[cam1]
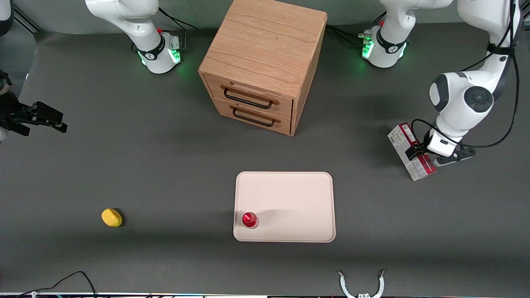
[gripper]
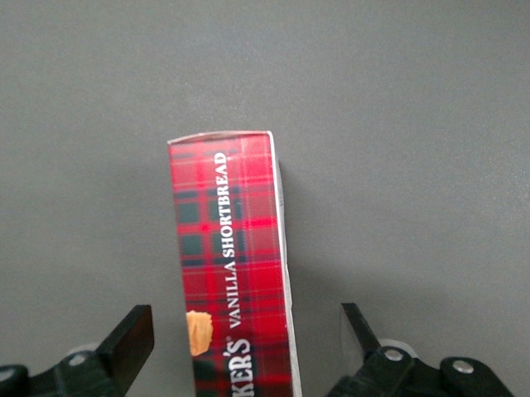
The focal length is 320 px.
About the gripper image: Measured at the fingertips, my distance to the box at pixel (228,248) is 5.8 centimetres.
